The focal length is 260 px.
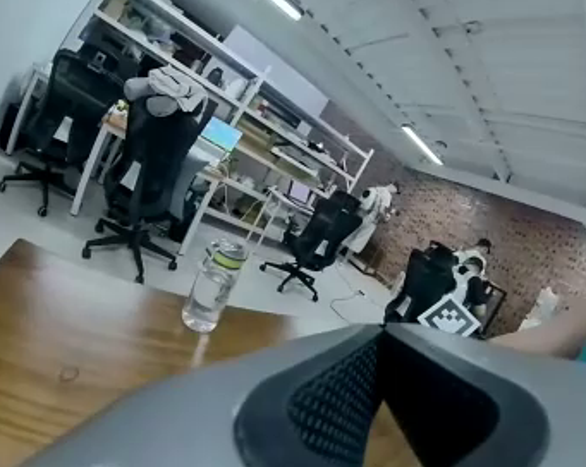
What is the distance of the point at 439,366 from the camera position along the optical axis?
6.8 centimetres

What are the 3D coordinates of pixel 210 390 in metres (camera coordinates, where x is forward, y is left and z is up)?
(0.071, 0.025, -0.044)

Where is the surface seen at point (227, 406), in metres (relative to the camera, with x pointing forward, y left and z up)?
(0.064, 0.019, -0.044)

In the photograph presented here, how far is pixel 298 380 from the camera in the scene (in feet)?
0.238

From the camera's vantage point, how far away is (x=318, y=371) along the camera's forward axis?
0.075 meters

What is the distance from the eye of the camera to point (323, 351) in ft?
0.280

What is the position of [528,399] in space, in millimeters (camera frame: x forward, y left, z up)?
(43, -55, -46)

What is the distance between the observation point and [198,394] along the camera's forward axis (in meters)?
0.070

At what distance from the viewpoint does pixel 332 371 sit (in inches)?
3.09

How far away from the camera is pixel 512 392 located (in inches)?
1.85

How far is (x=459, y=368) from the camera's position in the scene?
63 mm

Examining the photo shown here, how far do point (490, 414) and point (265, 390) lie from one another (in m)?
0.061

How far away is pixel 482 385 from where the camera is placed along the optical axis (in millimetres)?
54
